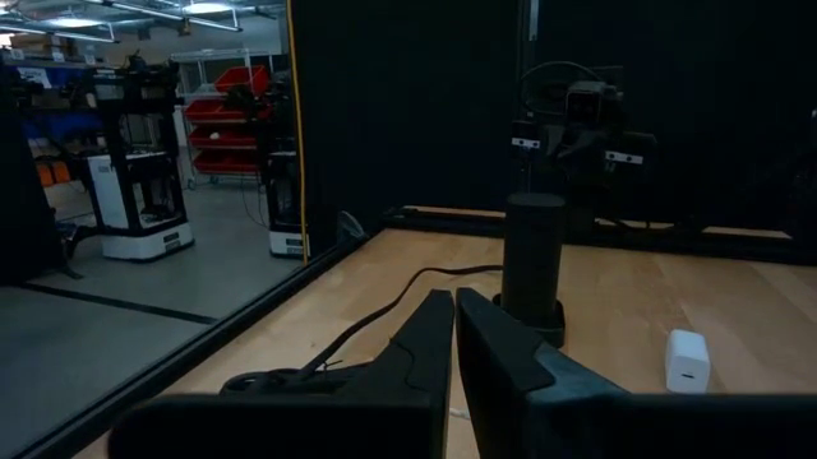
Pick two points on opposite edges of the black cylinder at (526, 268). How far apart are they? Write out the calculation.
Actual span ≈ 5.5 cm
Edge pixels: (505, 268), (559, 269)
Span in pixels = √((559 - 505)² + (269 - 268)²) = 54 px
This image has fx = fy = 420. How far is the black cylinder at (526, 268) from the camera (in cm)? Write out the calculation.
Distance = focal length × actual span / span in pixels = 420 × 5.5 / 54 = 42.8 cm
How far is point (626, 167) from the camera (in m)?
0.52
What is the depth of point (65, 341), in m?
2.10
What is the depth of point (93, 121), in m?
2.96
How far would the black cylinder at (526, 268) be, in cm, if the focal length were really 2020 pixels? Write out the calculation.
Distance = focal length × actual span / span in pixels = 2020 × 5.5 / 54 = 205.7 cm
